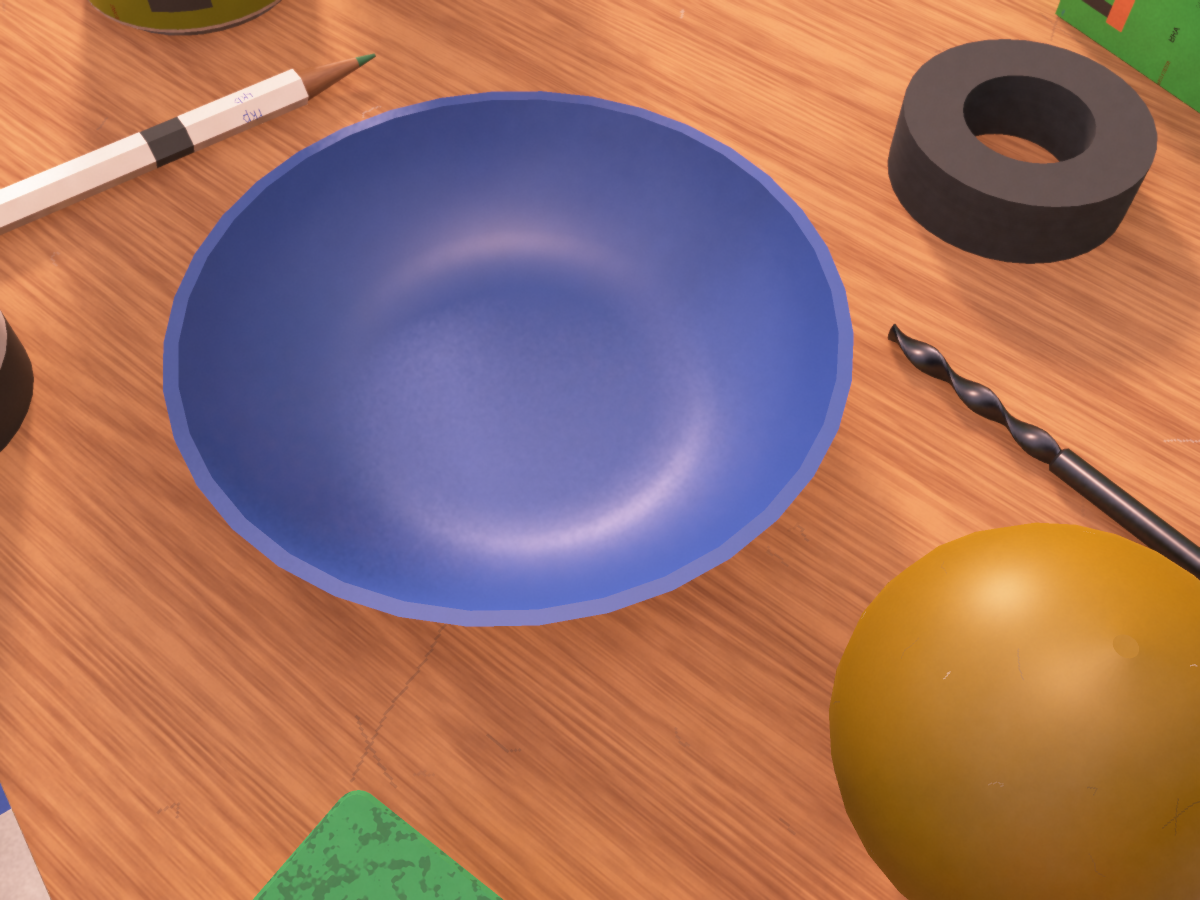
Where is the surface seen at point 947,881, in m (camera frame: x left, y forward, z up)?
(-0.049, 0.165, -0.060)

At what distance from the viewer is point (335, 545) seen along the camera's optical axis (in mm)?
223

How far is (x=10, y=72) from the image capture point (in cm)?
32.3

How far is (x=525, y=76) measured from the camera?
0.32m

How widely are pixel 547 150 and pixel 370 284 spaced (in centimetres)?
5.3

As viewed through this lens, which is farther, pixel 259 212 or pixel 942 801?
pixel 259 212

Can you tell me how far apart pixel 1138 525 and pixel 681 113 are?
157mm

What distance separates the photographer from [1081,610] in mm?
161

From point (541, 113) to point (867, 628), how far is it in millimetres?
153

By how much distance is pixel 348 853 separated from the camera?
0.557 ft

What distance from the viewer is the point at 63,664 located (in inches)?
8.90

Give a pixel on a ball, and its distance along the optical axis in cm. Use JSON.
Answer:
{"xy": [1027, 720], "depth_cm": 15.6}

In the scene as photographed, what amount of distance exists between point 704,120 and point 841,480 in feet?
0.38

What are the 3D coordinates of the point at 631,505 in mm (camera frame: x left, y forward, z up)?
(-6, 241, -11)

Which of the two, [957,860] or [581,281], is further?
[581,281]

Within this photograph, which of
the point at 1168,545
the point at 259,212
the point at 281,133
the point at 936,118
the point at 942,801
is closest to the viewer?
the point at 942,801

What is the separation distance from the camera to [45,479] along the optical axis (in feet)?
0.82

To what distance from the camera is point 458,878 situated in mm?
168
